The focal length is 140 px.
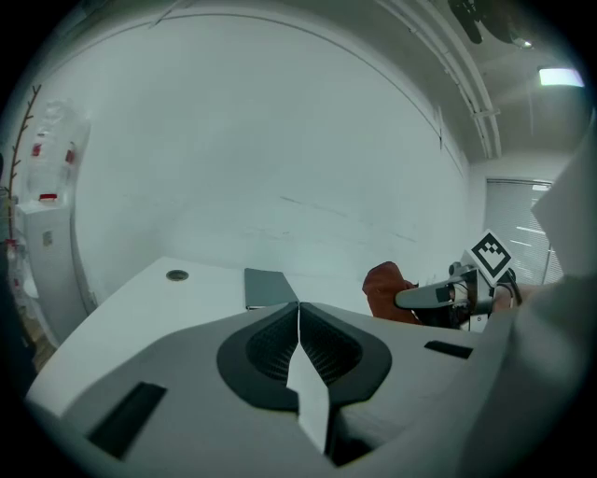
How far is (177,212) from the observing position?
0.431m

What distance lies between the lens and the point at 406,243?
87.2 centimetres

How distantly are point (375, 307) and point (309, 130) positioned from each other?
0.677 metres

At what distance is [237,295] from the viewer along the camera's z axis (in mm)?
375

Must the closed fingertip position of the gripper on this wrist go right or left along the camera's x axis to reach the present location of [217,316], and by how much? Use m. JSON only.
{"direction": "left", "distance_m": 0.197}

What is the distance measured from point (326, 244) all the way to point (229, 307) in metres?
0.474

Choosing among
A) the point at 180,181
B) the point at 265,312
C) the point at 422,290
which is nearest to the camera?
the point at 265,312

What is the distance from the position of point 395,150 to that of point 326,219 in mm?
678

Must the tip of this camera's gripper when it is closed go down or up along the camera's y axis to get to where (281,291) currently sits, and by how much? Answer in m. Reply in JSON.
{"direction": "down", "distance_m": 0.120}

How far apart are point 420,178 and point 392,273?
1.118 m

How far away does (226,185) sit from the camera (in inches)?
18.72

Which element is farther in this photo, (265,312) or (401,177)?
(401,177)

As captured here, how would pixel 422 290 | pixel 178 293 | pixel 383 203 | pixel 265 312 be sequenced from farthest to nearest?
pixel 383 203
pixel 178 293
pixel 422 290
pixel 265 312

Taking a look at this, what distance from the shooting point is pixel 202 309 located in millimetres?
277

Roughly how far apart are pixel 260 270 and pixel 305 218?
0.284m

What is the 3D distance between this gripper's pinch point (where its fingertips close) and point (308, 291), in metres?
0.423

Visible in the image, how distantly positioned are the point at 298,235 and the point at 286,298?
273mm

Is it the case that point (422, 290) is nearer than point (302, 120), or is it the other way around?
point (422, 290)

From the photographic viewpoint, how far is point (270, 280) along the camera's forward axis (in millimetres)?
490

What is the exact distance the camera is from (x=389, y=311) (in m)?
0.171

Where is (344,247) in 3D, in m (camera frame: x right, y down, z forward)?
(0.228, 0.050, 0.687)

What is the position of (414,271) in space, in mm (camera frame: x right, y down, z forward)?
(980, 283, 987)

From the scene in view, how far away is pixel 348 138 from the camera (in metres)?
0.594

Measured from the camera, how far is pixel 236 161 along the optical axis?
471 mm

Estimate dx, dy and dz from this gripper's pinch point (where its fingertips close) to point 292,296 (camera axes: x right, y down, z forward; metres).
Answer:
(-0.029, 0.130, 0.313)

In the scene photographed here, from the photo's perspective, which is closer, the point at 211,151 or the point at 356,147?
the point at 211,151

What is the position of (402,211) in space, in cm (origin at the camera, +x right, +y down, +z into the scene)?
(68.2, -17.6, 80.3)
